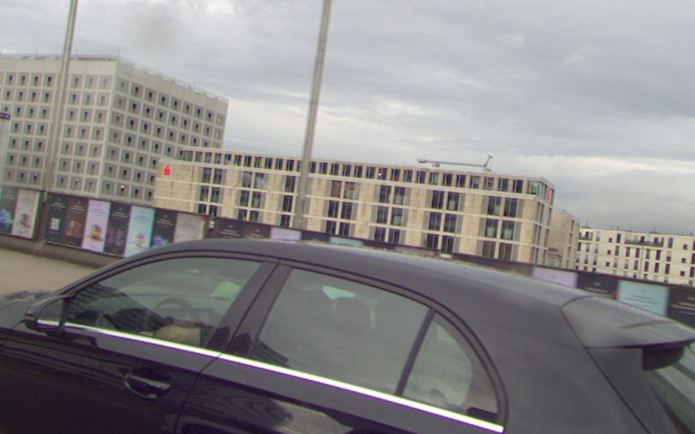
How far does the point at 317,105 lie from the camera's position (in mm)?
11105

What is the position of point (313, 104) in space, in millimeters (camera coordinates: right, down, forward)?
(-517, -1692, 11068)

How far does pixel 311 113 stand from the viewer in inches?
435

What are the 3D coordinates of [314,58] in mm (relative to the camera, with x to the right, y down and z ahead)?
(-495, -2365, 10977)

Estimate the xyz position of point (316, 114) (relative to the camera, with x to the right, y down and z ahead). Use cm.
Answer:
(-47, -156, 1116)

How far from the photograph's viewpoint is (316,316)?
4053 millimetres

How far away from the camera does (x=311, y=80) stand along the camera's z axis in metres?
10.9

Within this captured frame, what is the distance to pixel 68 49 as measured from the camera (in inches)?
550

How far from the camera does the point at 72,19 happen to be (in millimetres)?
13969

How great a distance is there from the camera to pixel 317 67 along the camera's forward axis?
1107cm

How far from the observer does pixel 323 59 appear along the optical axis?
11.1 meters

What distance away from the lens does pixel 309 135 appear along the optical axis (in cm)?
1105
